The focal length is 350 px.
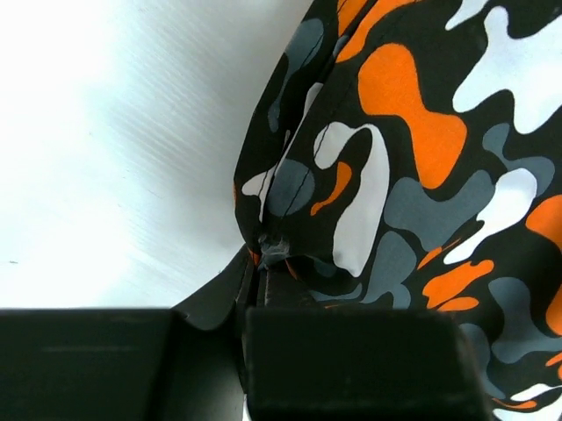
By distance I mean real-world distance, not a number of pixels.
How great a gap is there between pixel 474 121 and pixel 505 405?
194 millimetres

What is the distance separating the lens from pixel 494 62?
12.0 cm

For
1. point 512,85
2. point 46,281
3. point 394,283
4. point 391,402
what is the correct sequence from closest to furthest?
point 391,402
point 512,85
point 394,283
point 46,281

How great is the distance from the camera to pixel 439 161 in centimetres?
14.4

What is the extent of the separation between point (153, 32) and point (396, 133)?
0.331 ft

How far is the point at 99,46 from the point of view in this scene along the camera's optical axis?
131 millimetres

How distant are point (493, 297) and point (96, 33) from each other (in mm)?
225

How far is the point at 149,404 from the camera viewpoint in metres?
0.04

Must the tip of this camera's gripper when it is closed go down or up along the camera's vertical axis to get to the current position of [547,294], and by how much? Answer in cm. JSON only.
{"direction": "down", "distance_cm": 2.5}

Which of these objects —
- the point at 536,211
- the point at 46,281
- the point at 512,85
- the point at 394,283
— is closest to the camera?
the point at 512,85

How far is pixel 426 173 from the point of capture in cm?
14.8

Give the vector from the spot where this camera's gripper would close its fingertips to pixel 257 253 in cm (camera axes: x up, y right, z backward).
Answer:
(0.1, -0.1, 1.6)

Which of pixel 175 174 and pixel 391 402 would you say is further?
pixel 175 174

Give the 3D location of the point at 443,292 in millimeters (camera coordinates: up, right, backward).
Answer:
(-43, 92, -188)

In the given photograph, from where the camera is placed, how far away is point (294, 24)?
11.9 cm

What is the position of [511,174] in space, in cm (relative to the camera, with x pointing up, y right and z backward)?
(1.7, 10.1, -14.6)

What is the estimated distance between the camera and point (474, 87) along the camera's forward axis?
126mm

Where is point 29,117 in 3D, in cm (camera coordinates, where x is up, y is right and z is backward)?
(4.3, -11.0, -15.4)

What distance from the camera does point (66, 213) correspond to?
0.19 metres

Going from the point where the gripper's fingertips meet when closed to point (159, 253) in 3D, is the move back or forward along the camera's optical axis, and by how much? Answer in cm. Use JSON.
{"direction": "forward", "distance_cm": 5.3}

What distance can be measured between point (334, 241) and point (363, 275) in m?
0.03

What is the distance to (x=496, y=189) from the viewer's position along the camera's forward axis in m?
0.15

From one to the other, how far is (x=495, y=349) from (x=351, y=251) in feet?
0.37

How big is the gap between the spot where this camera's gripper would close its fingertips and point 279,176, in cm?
3.4

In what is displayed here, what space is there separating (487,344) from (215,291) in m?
0.19

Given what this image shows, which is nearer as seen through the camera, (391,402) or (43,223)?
(391,402)

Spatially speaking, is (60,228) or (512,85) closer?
(512,85)
